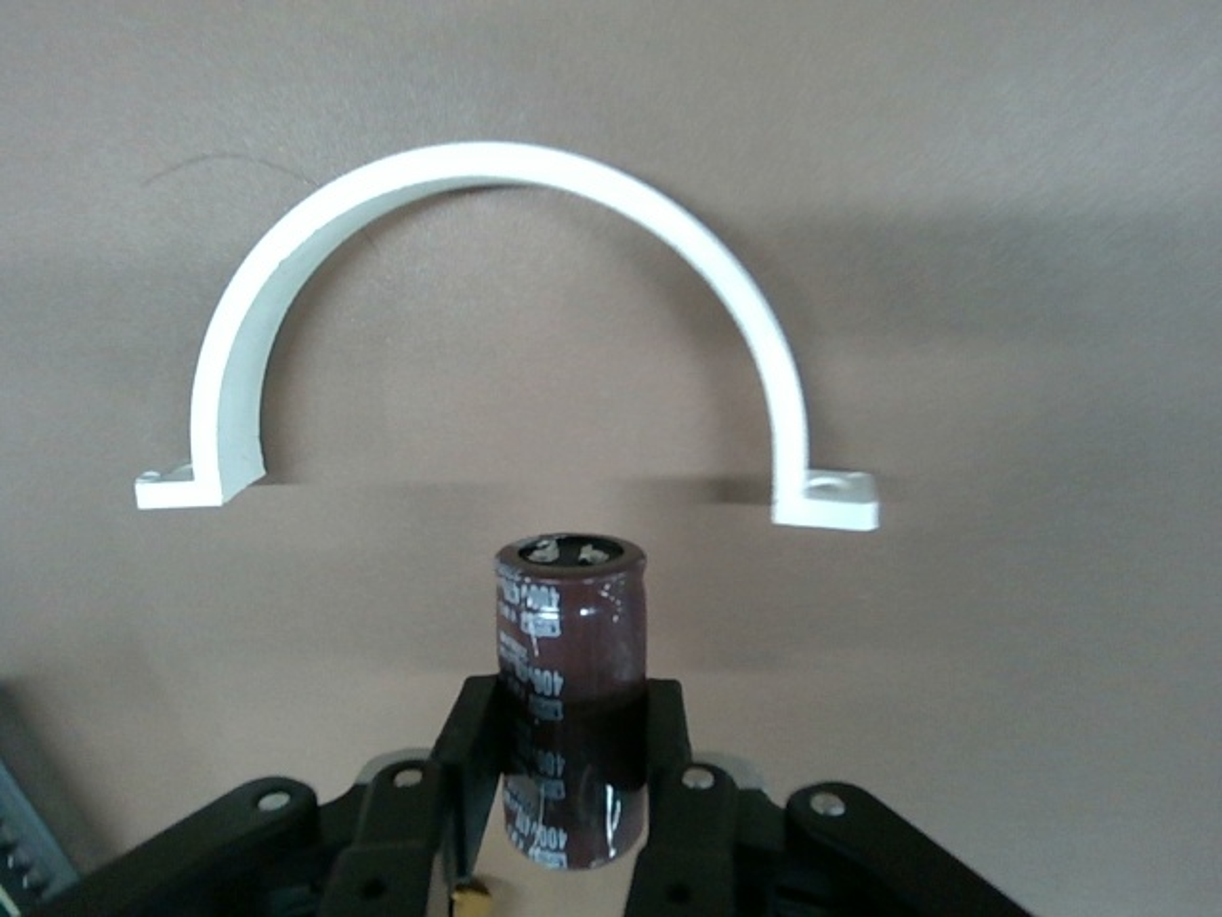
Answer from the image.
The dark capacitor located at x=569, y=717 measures 2.5 cm across.
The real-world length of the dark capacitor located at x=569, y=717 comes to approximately 6.5 cm.
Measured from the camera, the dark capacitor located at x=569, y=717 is 13.7 cm away.
